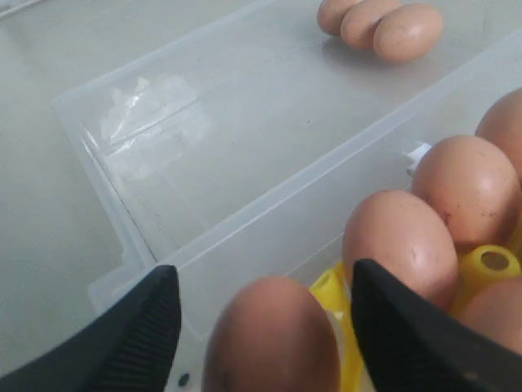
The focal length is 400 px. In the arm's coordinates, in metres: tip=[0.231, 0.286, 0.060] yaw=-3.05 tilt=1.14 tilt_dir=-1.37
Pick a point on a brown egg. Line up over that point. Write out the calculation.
Brown egg: pixel (394, 229)
Where the gripper would land: (265, 293)
Error right in the image ≈ 0.045 m
Error up in the image ≈ 0.030 m
Image right, in the arm's axes = (cos(yaw), sin(yaw)) = (cos(-3.05), sin(-3.05)) = (-0.996, -0.091)
Image up, in the arm's axes = (-sin(yaw), cos(yaw)) = (0.091, -0.996)
Move = error right * image right + error up * image up = 0.045 * (-0.996, -0.091) + 0.030 * (0.091, -0.996) = (-0.042, -0.034) m
Target = tip + move = (0.231, 0.286) + (-0.042, -0.034) = (0.189, 0.252) m
Length of the move = sqrt((-0.042)^2 + (-0.034)^2) = 0.054 m
Lined up before moving (within 0.02 m)? 0.054 >= 0.02, so no
